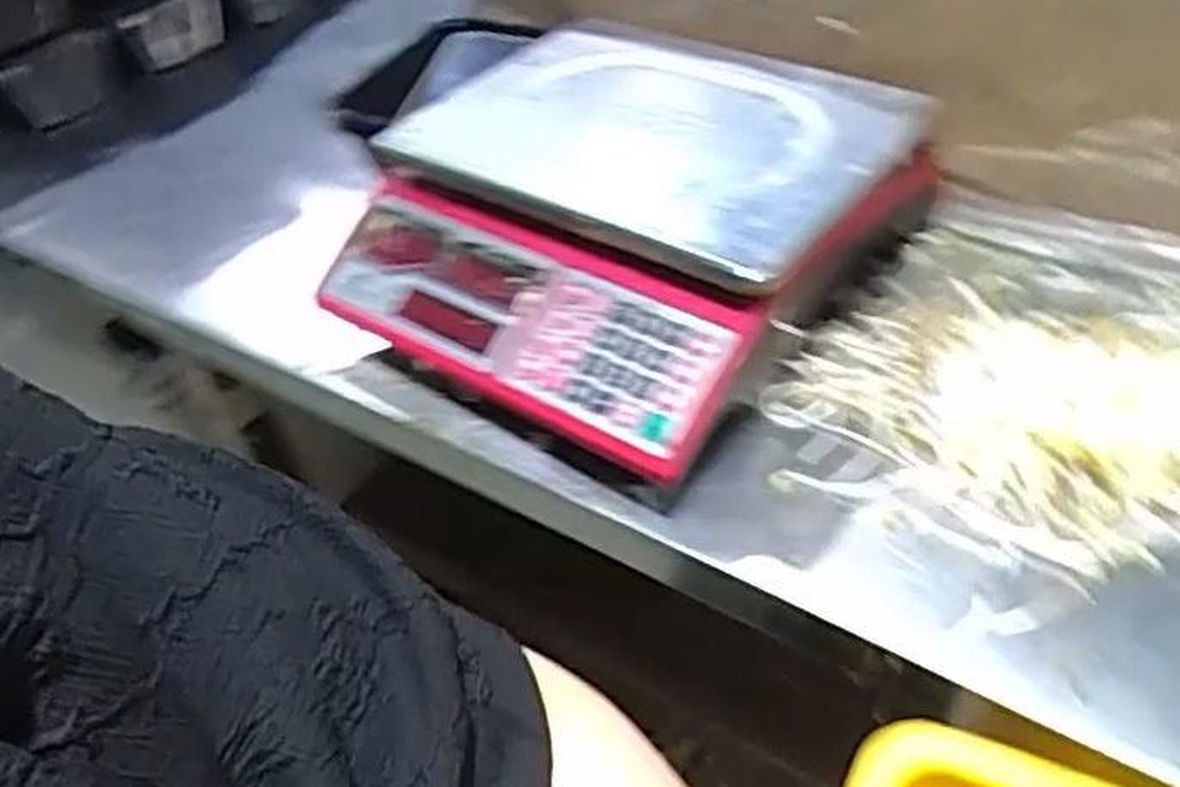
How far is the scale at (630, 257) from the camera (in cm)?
67.6
